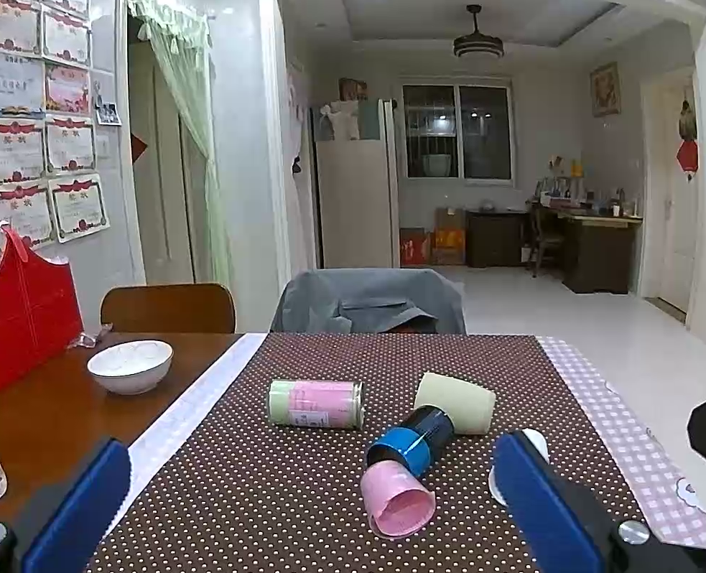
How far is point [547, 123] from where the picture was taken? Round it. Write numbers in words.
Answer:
four hundred seventy-four centimetres
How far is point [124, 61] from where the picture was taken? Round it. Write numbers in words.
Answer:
one hundred forty-eight centimetres
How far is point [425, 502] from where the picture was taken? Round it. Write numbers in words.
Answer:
forty-one centimetres
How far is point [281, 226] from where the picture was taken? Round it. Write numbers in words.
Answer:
two hundred fifty-seven centimetres
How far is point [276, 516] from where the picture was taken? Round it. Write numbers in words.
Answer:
forty-three centimetres
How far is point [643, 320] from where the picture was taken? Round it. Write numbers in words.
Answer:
three hundred one centimetres
